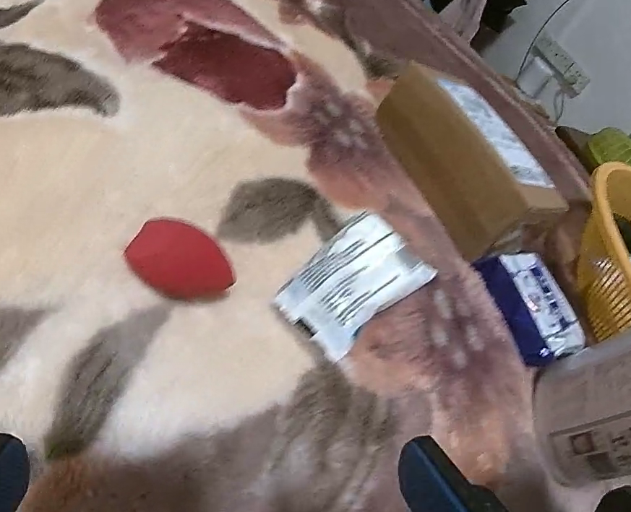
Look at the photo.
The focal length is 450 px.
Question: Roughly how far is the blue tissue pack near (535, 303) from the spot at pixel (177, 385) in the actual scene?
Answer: ~27.9 cm.

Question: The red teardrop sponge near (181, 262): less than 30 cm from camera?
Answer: Yes.

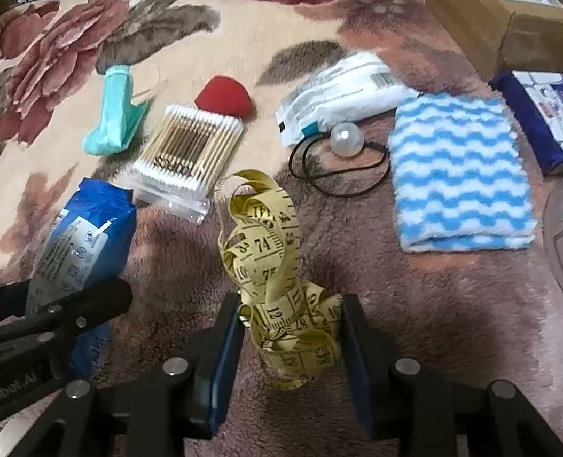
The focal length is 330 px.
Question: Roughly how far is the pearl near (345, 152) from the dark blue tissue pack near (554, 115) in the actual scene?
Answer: ~16.8 cm.

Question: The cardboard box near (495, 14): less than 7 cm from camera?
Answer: No.

